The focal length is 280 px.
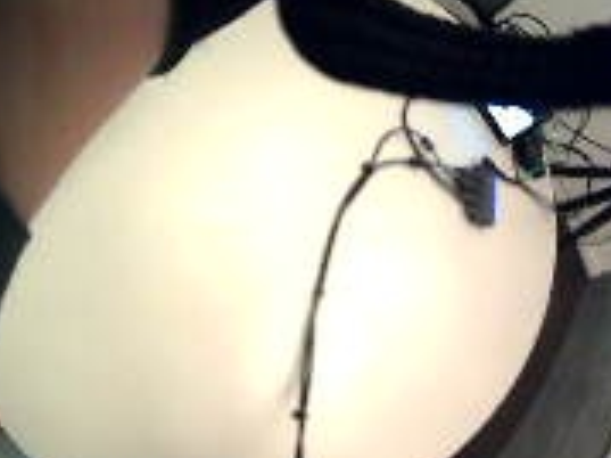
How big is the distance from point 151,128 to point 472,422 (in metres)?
0.516

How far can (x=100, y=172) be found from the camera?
227 mm

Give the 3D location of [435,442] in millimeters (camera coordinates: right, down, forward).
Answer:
(157, 252, 243)

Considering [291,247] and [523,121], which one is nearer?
[291,247]

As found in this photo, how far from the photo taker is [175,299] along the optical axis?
22.5 centimetres

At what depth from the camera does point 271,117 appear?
11.35 inches

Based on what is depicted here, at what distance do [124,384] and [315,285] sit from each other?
20.5 centimetres

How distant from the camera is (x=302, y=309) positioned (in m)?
0.248

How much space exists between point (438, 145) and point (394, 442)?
1.282 ft

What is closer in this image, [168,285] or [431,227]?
[168,285]

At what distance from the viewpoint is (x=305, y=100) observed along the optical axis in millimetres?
309

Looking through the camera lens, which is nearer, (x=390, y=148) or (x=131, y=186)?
(x=131, y=186)

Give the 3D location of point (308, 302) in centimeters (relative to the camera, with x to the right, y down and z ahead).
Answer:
(0.3, 6.7, 24.9)

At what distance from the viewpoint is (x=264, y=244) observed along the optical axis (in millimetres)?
259

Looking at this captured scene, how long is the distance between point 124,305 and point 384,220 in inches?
10.91

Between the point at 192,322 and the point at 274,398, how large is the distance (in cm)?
10.1

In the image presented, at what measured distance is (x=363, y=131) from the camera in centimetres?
32.1

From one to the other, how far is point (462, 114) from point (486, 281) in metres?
0.277

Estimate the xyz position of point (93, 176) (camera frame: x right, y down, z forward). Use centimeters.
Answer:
(-20.9, -6.0, 22.5)

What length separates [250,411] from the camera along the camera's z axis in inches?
8.41

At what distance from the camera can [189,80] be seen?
0.285m
